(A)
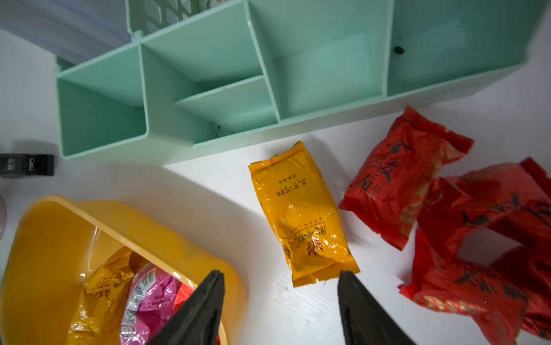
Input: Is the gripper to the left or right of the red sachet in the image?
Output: Left
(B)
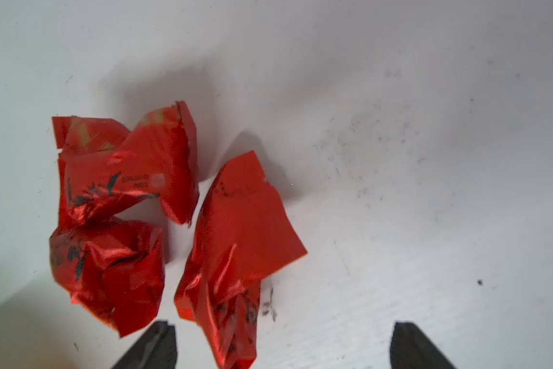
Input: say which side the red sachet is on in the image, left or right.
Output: Left
